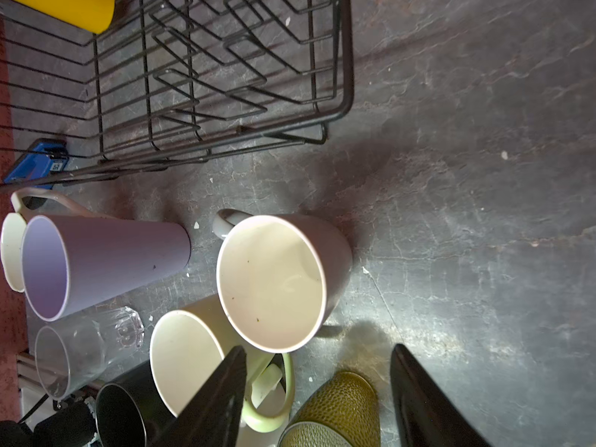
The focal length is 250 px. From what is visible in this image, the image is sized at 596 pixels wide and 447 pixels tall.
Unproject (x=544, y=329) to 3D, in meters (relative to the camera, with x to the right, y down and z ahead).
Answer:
(0.180, 0.072, 0.172)

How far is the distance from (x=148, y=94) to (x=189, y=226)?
0.18m

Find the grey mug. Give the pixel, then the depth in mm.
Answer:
[271,282], 216 mm

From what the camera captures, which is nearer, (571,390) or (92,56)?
(571,390)

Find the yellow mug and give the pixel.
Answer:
(73, 11)

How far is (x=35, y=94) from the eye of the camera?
19.93 inches

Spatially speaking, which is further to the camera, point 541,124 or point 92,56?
point 92,56

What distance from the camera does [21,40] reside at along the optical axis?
524 millimetres

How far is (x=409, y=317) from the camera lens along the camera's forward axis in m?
0.22

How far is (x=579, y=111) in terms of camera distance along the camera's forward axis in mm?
156

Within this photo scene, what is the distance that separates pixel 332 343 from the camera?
0.25m

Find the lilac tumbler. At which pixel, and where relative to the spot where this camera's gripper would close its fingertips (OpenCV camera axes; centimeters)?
(116,251), offset (-17.6, -2.3, 15.7)

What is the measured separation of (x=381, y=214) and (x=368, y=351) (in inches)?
4.76

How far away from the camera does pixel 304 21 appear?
245 mm

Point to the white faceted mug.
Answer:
(12, 251)

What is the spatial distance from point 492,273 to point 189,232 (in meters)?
0.33

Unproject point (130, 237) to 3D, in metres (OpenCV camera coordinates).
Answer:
(-0.169, 0.013, 0.270)

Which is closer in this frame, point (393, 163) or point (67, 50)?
point (393, 163)

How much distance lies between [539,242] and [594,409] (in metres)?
0.11

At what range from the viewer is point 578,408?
0.17 m

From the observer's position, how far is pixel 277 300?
0.685 feet
